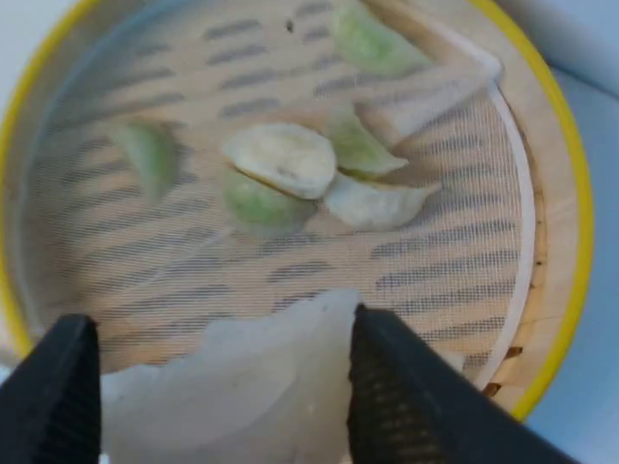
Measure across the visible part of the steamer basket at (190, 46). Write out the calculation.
True span: about 24.9 cm
Edges: (3, 122), (589, 190)
Span in the image = sqrt((589 - 3)^2 + (190 - 122)^2) = 590 px
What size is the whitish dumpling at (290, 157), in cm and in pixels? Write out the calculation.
True span: about 5.0 cm
Edges: (235, 133), (332, 176)
Span in the image = sqrt((332 - 235)^2 + (176 - 133)^2) = 106 px
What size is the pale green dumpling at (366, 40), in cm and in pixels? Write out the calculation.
True span: about 4.3 cm
Edges: (335, 15), (406, 74)
Span in the image = sqrt((406 - 335)^2 + (74 - 15)^2) = 92 px
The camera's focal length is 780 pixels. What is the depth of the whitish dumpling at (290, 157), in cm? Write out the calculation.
Depth = focal length * true span / span in the image = 780 * 5.0 / 106 = 36.8 cm
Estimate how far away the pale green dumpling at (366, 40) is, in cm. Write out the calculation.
Depth = focal length * true span / span in the image = 780 * 4.3 / 92 = 36.5 cm
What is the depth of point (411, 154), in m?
0.363
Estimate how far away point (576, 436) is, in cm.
36.4
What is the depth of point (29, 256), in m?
0.360
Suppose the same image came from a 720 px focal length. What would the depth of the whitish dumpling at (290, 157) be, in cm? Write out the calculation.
Depth = focal length * true span / span in the image = 720 * 5.0 / 106 = 34.0 cm
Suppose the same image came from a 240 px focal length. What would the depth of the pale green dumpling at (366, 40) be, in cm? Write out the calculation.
Depth = focal length * true span / span in the image = 240 * 4.3 / 92 = 11.2 cm
